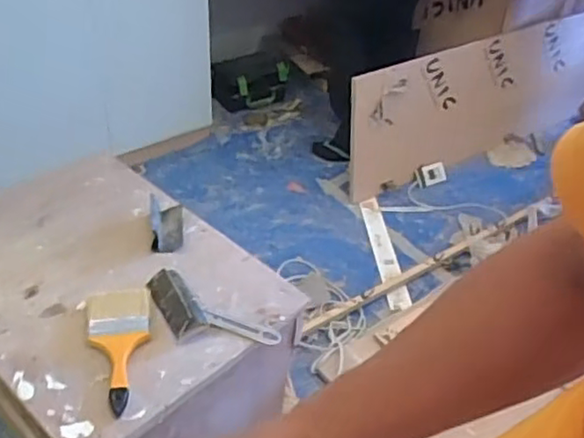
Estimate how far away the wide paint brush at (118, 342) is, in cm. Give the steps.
Edges: (119, 291), (118, 417)
Physical span parallel to the image plane ≈ 18.4 cm
Apparent span = √((119 − 118)² + (417 − 291)²) = 126 px
Focal length ≈ 650 px
Depth = focal length × physical span / apparent span = 650 × 18.4 / 126 = 94.9 cm
